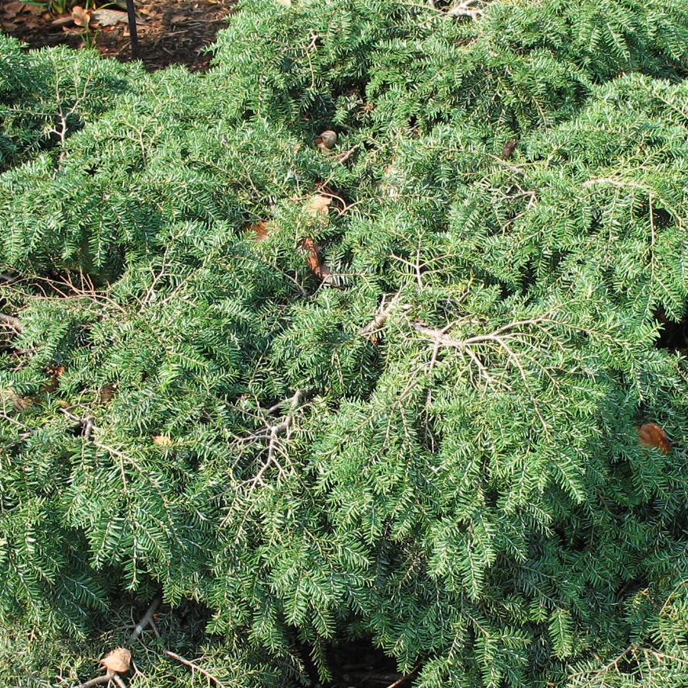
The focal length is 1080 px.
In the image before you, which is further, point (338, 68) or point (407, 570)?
point (338, 68)

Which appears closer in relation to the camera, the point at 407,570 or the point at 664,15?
the point at 407,570

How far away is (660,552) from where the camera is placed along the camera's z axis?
259 centimetres

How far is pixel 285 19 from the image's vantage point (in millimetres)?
3243

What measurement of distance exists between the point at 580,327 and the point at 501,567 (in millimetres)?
578

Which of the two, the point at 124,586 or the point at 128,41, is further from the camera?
the point at 128,41

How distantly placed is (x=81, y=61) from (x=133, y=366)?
4.35ft

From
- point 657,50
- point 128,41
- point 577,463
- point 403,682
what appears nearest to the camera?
point 577,463

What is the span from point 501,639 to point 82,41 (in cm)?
366

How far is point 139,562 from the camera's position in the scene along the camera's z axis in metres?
2.47

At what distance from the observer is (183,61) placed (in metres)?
4.85

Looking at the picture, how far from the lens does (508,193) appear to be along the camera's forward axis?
293 cm

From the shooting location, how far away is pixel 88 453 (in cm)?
237

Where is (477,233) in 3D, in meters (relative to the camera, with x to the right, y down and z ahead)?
(0.35, -0.29, 2.80)

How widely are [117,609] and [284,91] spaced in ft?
5.11

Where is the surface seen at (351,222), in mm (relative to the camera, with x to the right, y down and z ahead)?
(21, -316, 2830)

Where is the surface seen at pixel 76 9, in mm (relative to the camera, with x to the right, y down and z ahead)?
(-1257, -1582, 5237)

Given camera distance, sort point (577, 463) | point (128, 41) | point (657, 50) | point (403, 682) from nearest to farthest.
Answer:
point (577, 463), point (403, 682), point (657, 50), point (128, 41)

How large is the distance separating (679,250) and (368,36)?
1134mm

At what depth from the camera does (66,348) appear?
8.56 ft

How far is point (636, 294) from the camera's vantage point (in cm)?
269

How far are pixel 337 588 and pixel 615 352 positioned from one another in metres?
0.82

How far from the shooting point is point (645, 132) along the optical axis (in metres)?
2.95
